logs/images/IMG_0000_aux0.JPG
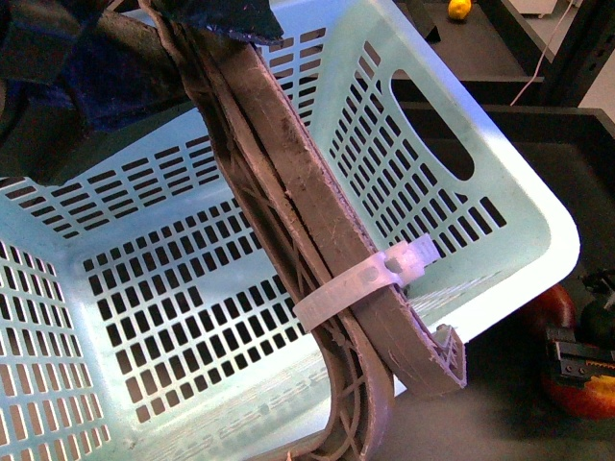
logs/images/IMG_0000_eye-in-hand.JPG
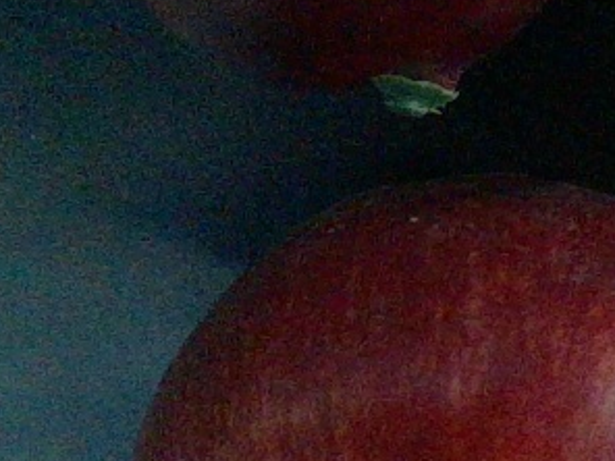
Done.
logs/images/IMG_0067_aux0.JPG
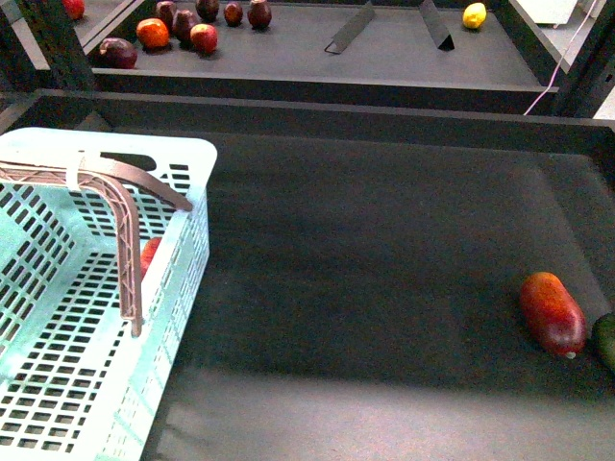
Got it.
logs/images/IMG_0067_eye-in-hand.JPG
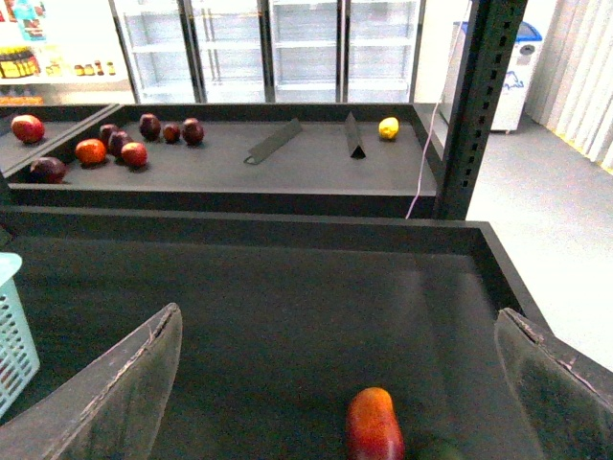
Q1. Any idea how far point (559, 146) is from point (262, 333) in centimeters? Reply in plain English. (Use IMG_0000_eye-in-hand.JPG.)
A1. Looks like 6.3 centimeters.

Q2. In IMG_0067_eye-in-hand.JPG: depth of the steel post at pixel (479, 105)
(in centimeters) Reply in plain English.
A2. I'd say 64.6 centimeters.

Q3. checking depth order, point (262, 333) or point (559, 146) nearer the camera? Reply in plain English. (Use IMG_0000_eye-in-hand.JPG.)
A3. Point (262, 333) is nearer the lens.

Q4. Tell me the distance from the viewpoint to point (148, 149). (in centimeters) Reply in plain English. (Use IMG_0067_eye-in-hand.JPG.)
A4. That's 128.0 centimeters.

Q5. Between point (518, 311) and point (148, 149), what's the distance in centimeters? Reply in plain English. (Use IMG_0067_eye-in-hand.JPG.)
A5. The distance is about 117.7 centimeters.

